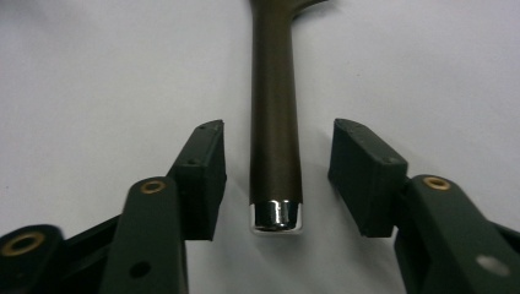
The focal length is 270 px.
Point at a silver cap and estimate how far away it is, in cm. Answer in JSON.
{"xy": [275, 214], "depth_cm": 8.6}
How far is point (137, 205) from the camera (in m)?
0.06
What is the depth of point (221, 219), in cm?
10.9
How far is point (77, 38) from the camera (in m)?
0.17
